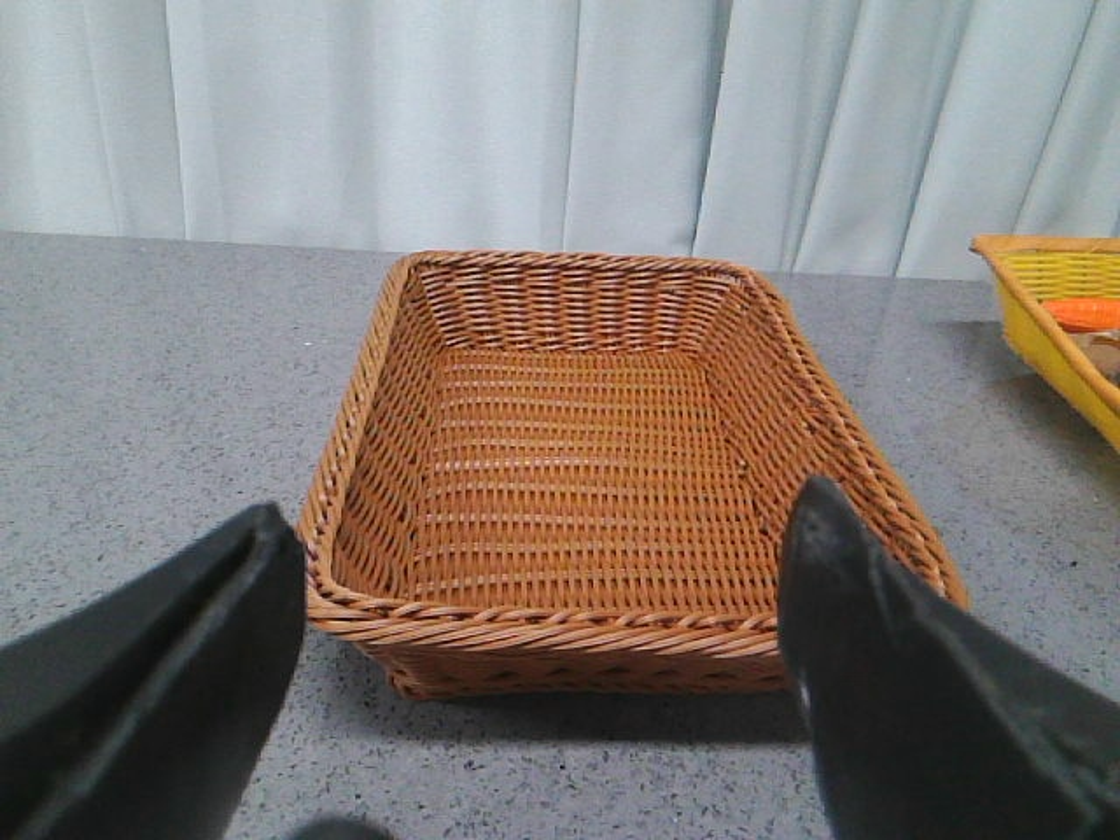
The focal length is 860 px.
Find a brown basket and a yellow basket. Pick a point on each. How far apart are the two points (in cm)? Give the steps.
Brown basket: pixel (578, 441), depth ≈ 47.9 cm
Yellow basket: pixel (1036, 270), depth ≈ 62.3 cm
Difference in the image plane ≈ 35.2 cm
Depth difference = 62.3 − 47.9 = 14.4 cm
Straight-line distance = √(difference in the image plane² + depth difference²) = √(35.2² + 14.4²) = 38.0 cm
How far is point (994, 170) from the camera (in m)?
0.729
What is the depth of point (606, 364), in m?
0.562
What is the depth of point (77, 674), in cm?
6.8
